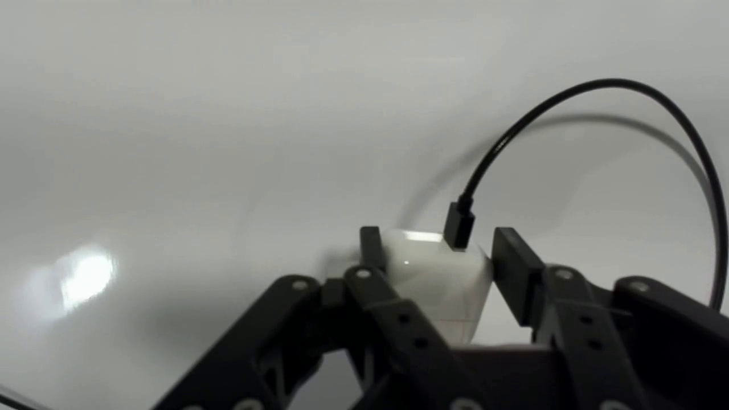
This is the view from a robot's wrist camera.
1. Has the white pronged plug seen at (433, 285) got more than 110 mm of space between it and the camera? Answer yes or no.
Yes
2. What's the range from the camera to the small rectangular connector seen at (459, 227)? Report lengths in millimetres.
Approx. 162 mm
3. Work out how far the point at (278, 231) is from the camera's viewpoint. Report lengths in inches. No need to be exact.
Approx. 9 in
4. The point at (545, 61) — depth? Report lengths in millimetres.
Approx. 211 mm
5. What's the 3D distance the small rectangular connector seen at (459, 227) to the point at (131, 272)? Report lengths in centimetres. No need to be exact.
Approx. 20 cm
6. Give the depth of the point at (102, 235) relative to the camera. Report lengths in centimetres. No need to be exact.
Approx. 24 cm
